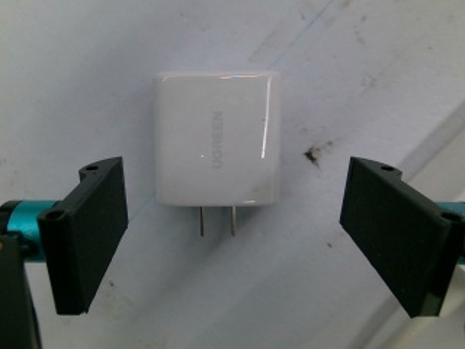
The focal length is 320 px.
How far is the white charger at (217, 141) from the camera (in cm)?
11.4
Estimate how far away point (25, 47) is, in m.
0.14
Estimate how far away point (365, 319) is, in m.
0.15
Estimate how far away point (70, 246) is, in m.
0.07
